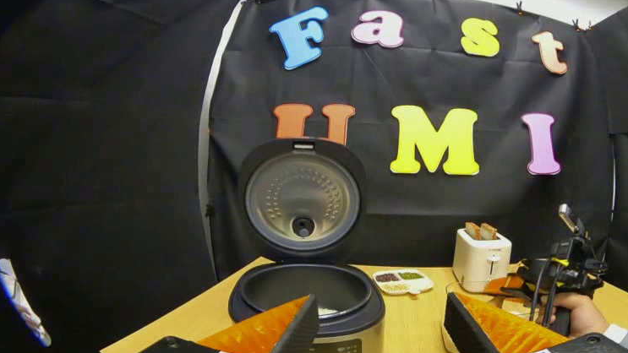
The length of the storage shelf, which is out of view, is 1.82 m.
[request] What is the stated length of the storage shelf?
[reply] The stated length of the storage shelf is 1.82 m.
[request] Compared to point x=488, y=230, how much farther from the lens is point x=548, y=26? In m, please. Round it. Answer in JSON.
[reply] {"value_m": 0.10}
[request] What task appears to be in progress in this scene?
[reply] Preparing food with handheld grippers.
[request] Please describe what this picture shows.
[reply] The picture shows an open rice cooker on a light wooden table, with a white toaster holding bread, a small divided dish and a hand holding a device nearby, in front of a black curtain decorated with colourful letters.
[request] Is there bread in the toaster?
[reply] Yes, there is bread in the toaster.
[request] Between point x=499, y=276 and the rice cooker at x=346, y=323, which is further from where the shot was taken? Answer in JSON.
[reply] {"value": "point x=499, y=276"}
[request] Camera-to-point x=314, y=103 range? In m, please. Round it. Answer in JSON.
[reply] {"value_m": 0.97}
